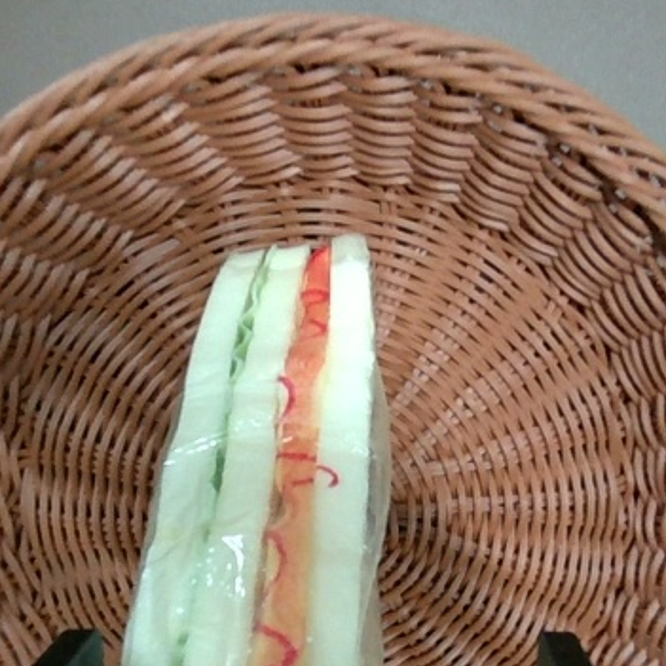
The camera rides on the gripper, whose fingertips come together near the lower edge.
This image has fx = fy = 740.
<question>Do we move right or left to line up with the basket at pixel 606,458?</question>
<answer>right</answer>
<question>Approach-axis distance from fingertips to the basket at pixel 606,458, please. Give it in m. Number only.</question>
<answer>0.098</answer>
